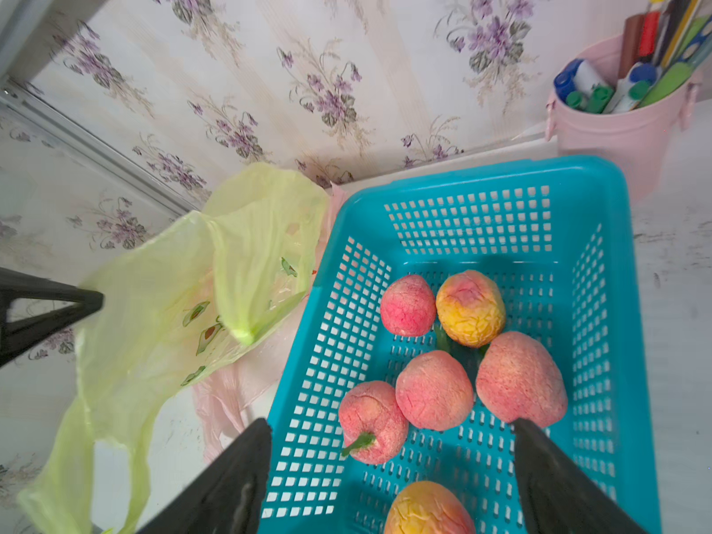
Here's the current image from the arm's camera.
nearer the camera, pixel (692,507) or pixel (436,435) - Pixel (692,507)
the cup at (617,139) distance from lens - 223 mm
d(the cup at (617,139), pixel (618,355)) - 171 mm
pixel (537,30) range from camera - 325 mm
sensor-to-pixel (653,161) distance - 240 mm
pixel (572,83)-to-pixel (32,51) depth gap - 271 mm
